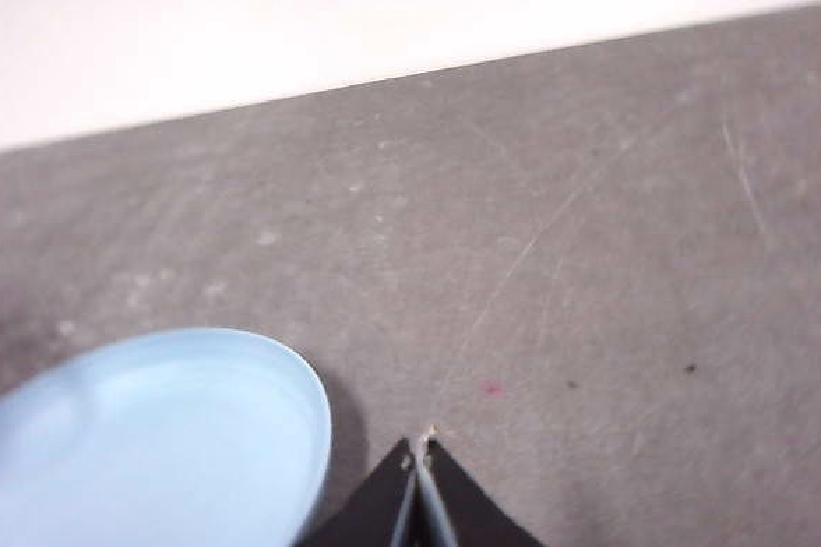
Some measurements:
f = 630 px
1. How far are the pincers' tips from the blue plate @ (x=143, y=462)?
around 218 millimetres
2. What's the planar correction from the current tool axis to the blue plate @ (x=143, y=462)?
left by 131 millimetres / down by 95 millimetres
